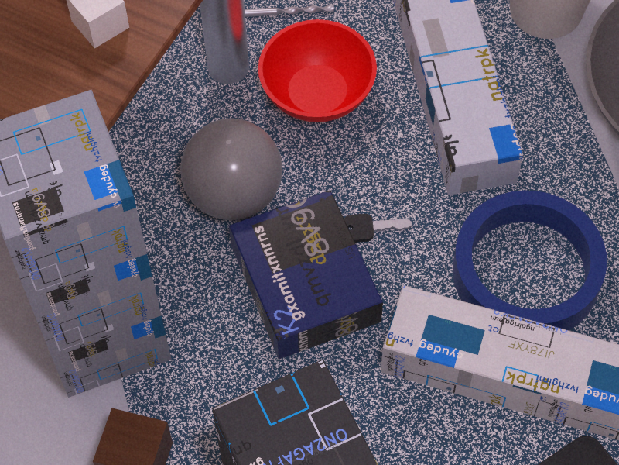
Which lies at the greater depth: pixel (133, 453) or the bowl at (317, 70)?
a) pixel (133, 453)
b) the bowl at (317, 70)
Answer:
b) the bowl at (317, 70)
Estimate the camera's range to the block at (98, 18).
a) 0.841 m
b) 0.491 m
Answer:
a) 0.841 m
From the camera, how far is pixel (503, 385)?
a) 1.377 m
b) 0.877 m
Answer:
b) 0.877 m
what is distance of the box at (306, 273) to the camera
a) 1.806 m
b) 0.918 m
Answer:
b) 0.918 m
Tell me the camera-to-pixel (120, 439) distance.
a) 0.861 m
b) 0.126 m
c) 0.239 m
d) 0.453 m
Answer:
a) 0.861 m
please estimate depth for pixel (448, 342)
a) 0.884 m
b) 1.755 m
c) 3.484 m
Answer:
a) 0.884 m
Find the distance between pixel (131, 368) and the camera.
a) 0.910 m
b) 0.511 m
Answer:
a) 0.910 m
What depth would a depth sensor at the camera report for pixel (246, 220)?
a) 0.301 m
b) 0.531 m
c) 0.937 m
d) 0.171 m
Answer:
c) 0.937 m
